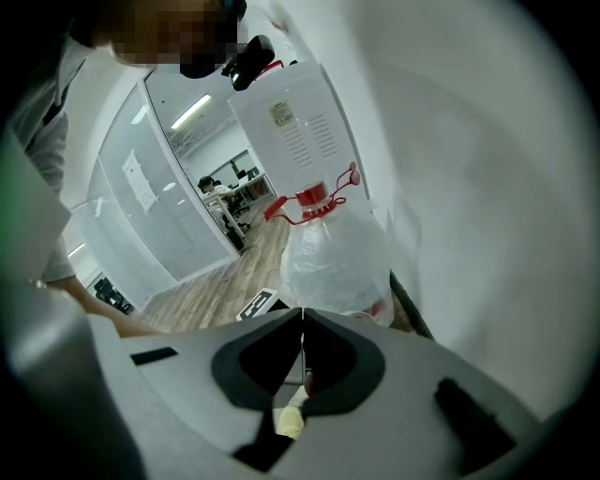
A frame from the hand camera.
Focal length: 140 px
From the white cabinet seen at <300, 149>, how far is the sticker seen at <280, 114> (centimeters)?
11.4 centimeters
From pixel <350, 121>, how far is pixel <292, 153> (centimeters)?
18.9 centimeters
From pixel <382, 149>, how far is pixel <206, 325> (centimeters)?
128.3 centimeters
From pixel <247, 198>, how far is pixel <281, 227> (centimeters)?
327.8 centimeters
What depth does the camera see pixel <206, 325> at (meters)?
0.799 meters
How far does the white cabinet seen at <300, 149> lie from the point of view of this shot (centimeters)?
36.5 centimeters
